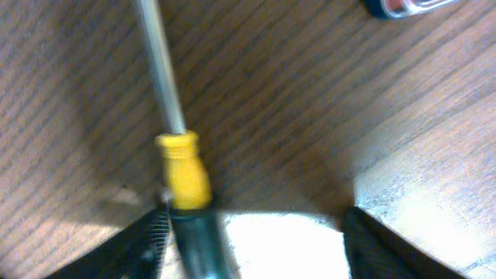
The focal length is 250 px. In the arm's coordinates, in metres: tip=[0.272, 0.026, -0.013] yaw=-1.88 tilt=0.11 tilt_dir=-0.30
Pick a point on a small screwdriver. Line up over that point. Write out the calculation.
Small screwdriver: pixel (194, 218)
Where the gripper would land: (245, 225)
Gap right in the picture ≈ -0.018 m
Gap up in the picture ≈ 0.009 m
Picture right, in the arm's axes = (cos(yaw), sin(yaw)) = (cos(-1.88), sin(-1.88)) = (-0.304, -0.953)
Picture up, in the arm's axes = (-sin(yaw), cos(yaw)) = (0.953, -0.304)
Move = gap right · picture right + gap up · picture up = -0.018 · (-0.304, -0.953) + 0.009 · (0.953, -0.304) = (0.014, 0.014) m
Target = tip + move = (0.272, 0.026) + (0.014, 0.014) = (0.286, 0.040) m
Distance to move = √(0.014² + 0.014²) = 0.01980 m
Lined up before moving (within 0.02 m)? 0.01980 < 0.02, so yes
